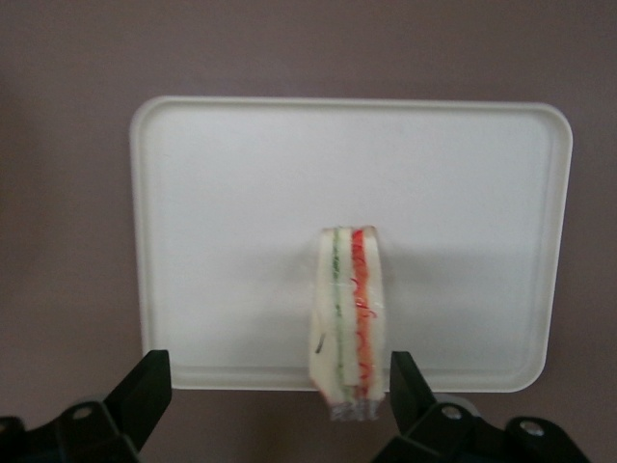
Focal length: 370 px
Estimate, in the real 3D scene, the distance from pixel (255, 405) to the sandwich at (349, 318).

6.5in

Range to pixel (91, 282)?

13.6in

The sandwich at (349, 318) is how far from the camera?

10.7in

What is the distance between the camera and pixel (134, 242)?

13.4in

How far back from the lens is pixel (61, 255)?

13.5in

